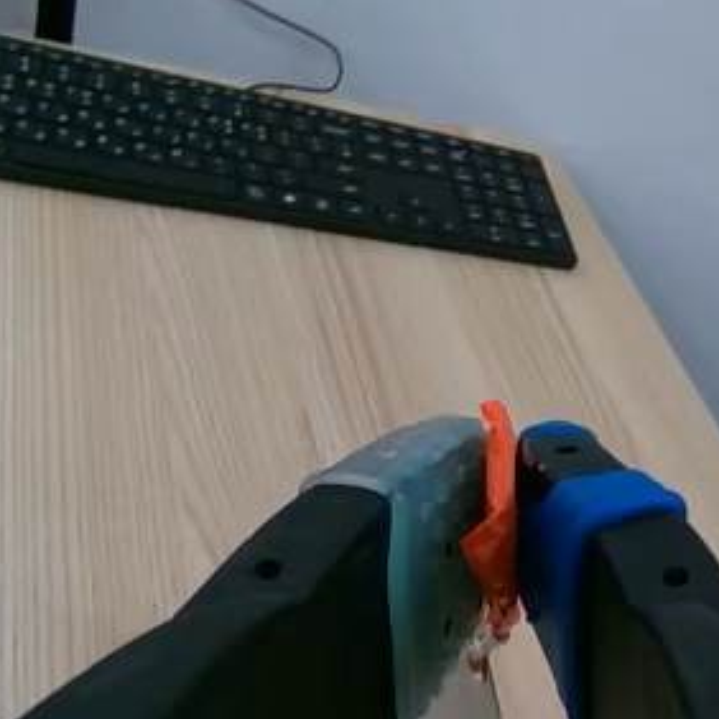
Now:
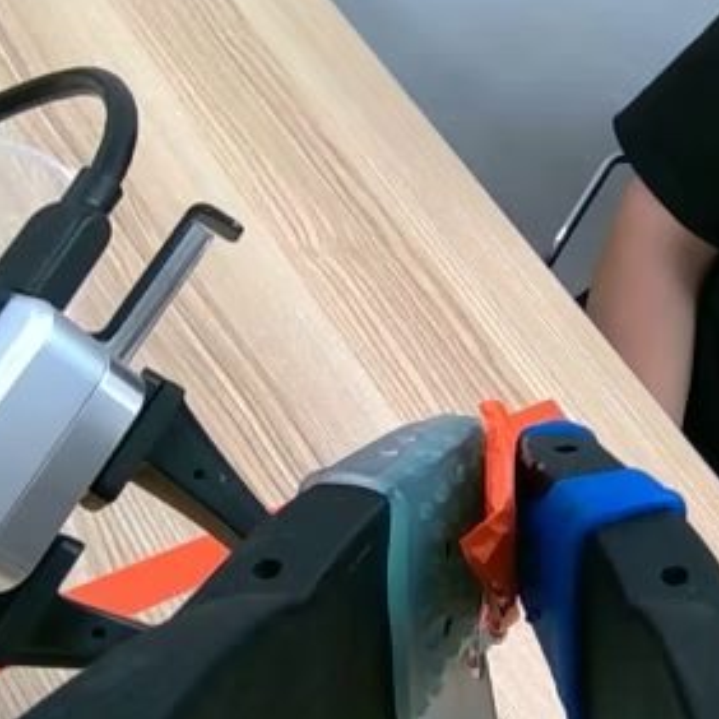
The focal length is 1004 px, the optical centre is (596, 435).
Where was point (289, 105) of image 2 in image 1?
hidden
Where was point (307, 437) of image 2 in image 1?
out of view
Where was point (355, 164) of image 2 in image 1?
out of view
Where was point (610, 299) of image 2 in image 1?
out of view
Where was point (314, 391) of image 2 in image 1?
out of view
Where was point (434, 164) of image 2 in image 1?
out of view
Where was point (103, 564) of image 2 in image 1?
out of view
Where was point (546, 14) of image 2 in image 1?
out of view
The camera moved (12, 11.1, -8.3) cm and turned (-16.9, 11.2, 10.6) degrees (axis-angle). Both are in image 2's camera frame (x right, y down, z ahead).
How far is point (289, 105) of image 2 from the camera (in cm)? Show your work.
In image 1: hidden, so can't triangulate
Depth by eye ≈ 59.2 cm
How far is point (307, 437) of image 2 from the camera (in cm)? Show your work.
In image 1: out of view, so can't triangulate
Depth by eye ≈ 46.7 cm
